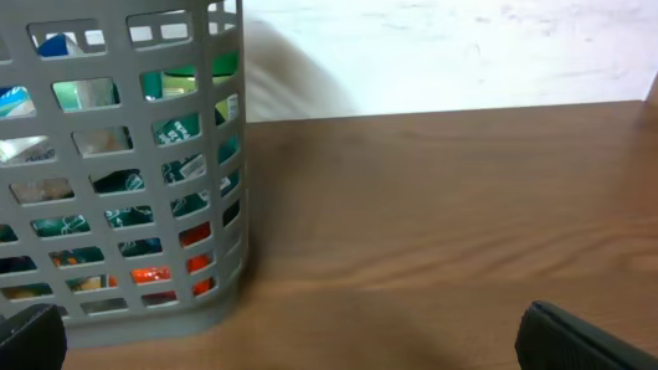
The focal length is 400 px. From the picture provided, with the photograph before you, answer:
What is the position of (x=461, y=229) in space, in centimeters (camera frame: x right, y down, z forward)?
(12.3, 4.1, 38.8)

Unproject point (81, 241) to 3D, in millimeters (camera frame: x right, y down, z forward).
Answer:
(-133, 30, 205)

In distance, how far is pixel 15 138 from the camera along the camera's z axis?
16.5cm

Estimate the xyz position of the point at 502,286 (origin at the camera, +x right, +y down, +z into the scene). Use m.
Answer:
(0.136, 0.080, 0.326)

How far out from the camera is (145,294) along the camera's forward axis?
24.4cm

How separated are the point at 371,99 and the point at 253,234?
1.062 feet

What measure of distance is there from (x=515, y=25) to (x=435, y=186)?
0.968 feet

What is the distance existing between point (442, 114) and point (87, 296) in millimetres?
531

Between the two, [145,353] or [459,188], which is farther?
[459,188]

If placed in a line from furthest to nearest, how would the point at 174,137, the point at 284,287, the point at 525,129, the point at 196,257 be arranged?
1. the point at 525,129
2. the point at 284,287
3. the point at 196,257
4. the point at 174,137

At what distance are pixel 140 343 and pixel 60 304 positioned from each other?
0.07 metres

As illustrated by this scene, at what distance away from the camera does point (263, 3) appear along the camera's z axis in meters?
0.53

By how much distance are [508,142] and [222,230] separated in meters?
0.43

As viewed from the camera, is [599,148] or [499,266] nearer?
[499,266]

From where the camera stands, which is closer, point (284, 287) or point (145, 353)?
point (145, 353)

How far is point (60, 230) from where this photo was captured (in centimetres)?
20.6

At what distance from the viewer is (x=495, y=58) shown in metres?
0.60

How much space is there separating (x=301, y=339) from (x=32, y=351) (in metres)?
0.22

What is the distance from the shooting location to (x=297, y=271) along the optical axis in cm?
33.9

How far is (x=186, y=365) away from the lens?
26.0 centimetres

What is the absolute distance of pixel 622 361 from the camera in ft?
0.23

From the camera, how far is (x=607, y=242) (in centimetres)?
37.2

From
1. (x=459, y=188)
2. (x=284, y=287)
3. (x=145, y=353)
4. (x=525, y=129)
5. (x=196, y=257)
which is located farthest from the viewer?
(x=525, y=129)
